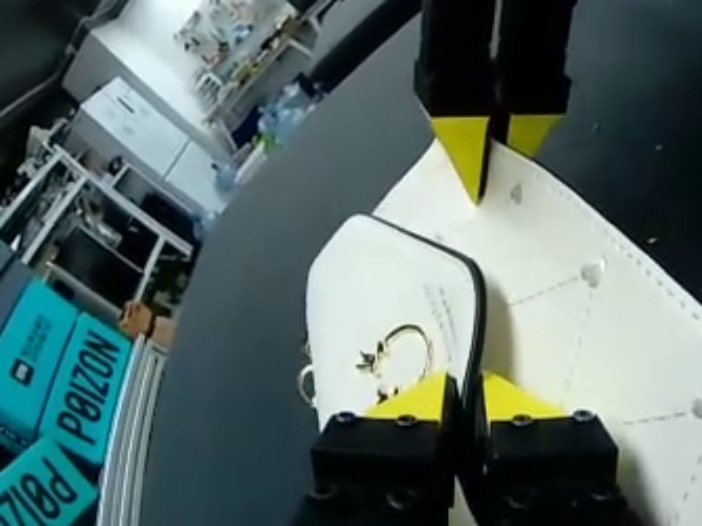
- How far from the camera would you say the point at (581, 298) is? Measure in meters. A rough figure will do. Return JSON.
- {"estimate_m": 0.10}
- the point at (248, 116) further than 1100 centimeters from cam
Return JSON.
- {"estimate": false}
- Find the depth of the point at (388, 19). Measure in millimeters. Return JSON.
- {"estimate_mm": 899}
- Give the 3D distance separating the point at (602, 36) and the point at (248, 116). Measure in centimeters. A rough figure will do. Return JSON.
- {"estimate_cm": 490}
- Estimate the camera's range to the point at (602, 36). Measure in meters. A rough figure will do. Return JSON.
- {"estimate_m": 0.22}
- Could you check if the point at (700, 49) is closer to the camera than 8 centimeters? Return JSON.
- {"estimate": false}
